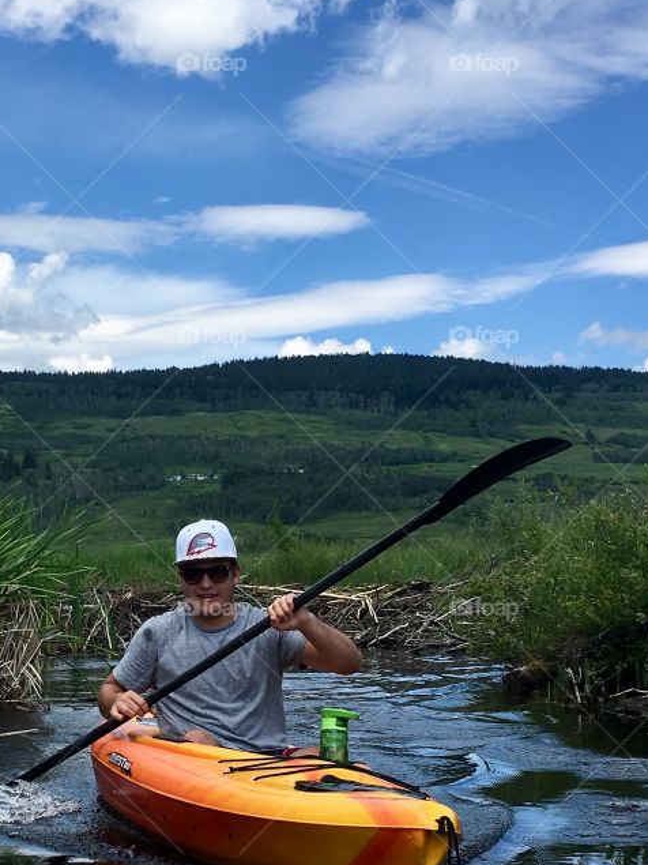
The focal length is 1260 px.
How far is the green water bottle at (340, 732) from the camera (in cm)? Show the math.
Edge pixels: (338, 708), (338, 764)
Physical span ≈ 26.0 cm
Apparent span = 764 - 708 = 56 px
Depth = focal length · physical span / apparent span = 1260 · 26.0 / 56 = 585.0 cm
